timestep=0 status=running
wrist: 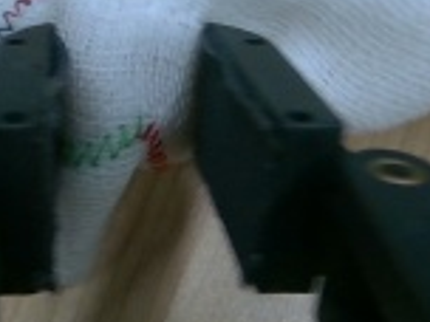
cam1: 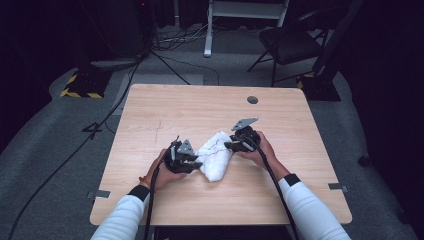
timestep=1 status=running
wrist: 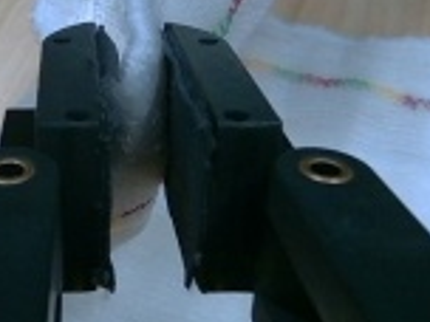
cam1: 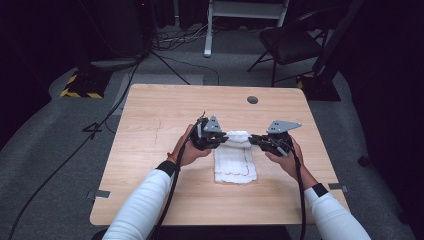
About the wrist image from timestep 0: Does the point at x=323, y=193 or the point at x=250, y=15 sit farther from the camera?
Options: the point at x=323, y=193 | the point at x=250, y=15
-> the point at x=250, y=15
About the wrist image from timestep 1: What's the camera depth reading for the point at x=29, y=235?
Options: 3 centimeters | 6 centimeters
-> 6 centimeters
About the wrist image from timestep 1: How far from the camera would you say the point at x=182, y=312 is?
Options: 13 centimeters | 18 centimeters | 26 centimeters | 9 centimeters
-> 18 centimeters
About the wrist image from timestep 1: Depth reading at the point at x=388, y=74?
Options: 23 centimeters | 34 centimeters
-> 23 centimeters
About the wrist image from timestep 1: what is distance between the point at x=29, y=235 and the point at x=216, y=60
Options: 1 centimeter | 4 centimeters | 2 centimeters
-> 4 centimeters
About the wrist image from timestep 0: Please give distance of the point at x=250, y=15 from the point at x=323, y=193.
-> 4 centimeters
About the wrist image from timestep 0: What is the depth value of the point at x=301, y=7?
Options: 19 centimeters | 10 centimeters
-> 10 centimeters
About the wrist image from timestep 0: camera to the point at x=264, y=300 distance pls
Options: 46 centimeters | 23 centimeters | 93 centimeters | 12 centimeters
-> 12 centimeters
